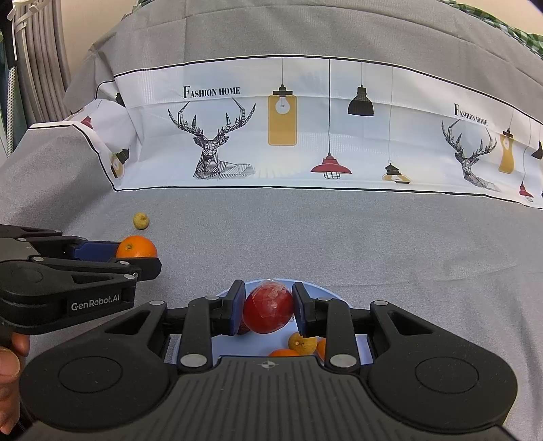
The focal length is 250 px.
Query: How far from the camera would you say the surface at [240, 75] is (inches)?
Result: 18.7 in
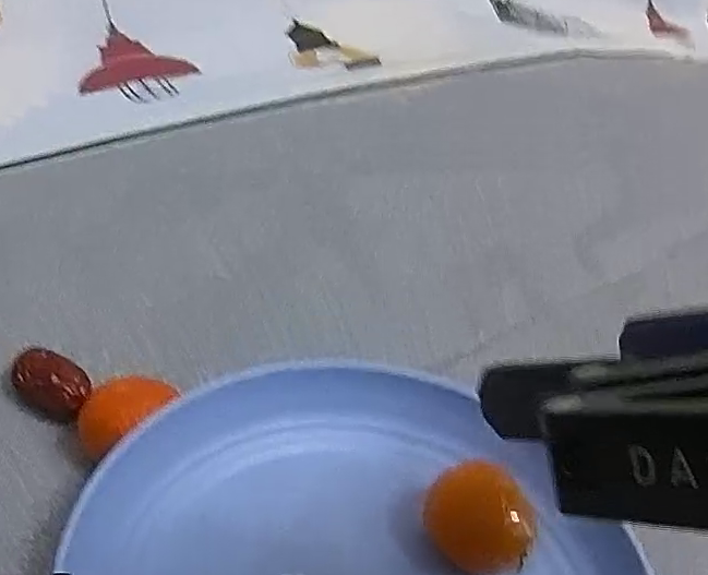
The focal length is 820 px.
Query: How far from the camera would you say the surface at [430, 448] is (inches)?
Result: 11.7 in
